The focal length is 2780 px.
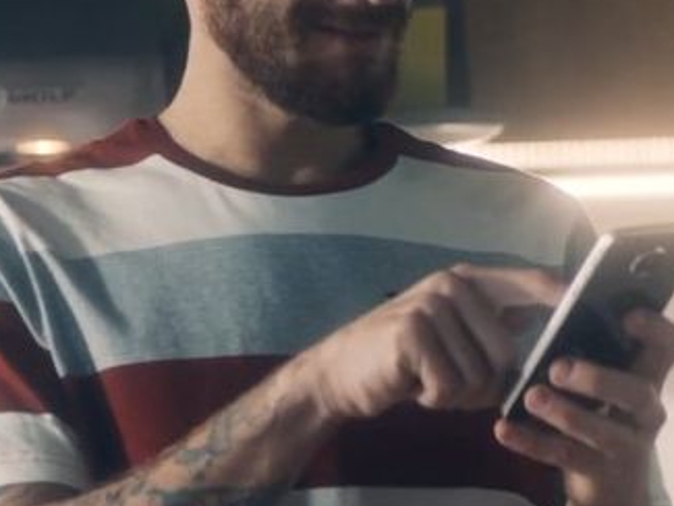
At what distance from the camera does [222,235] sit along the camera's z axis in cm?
130

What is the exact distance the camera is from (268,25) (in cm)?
130

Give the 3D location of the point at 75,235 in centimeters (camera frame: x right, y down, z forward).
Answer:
(-12, -1, 130)

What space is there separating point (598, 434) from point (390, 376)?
12 centimetres

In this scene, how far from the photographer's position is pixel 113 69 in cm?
293

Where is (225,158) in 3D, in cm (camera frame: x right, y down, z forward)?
(-5, -5, 134)

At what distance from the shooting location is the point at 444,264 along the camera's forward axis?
1325 millimetres

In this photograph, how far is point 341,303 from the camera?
130 centimetres

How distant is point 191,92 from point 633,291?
27cm

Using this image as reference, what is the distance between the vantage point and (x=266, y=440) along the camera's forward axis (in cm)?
117

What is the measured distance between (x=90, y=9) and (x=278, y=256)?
171 centimetres

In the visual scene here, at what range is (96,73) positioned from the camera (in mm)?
2933

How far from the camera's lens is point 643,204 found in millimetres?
3369

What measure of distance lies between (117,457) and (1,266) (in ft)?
0.34

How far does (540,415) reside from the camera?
3.96ft

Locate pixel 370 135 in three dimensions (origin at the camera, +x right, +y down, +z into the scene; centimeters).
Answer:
(2, -6, 138)

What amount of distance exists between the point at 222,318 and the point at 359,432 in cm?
9
